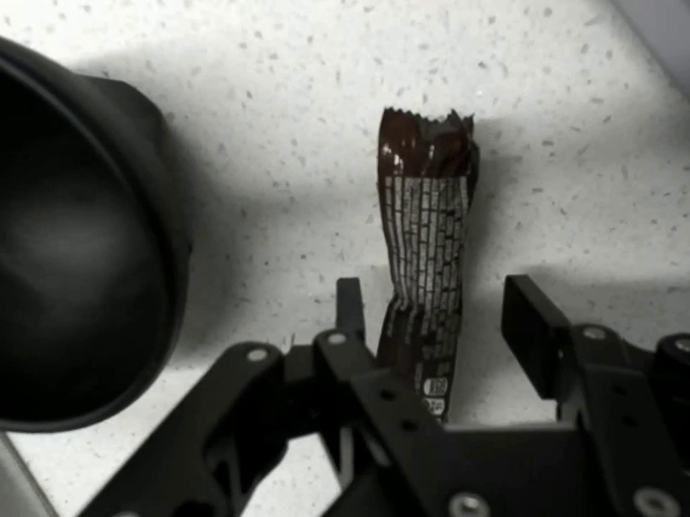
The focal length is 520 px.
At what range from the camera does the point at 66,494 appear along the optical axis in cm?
27.7

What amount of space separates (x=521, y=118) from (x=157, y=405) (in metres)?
0.195

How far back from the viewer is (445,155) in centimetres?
14.5

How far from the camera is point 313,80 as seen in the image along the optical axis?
6.55 inches

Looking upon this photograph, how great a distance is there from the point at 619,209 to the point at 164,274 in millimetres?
142

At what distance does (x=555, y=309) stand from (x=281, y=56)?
111 millimetres

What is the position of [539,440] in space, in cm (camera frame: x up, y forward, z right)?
(-3.2, 9.2, 3.4)

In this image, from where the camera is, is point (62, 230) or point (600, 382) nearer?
point (600, 382)

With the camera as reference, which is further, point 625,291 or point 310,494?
point 310,494

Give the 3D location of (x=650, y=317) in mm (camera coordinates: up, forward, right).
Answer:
(-21, 188, 108)

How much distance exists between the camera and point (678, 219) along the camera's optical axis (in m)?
0.171

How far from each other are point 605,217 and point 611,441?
11.1cm

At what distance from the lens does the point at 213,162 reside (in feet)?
0.600

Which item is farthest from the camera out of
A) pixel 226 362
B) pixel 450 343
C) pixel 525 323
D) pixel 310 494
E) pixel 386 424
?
pixel 310 494

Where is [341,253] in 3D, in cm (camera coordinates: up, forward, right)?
(0.2, 19.2, -0.1)

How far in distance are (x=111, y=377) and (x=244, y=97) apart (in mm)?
100

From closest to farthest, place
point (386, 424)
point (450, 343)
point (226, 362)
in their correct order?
point (386, 424), point (226, 362), point (450, 343)

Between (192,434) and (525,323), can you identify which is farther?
(525,323)

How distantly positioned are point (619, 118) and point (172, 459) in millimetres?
154

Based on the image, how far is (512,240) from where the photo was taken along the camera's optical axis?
18.2 cm

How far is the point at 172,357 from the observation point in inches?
8.85

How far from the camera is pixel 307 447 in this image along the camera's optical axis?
9.38 inches

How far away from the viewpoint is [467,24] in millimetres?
154
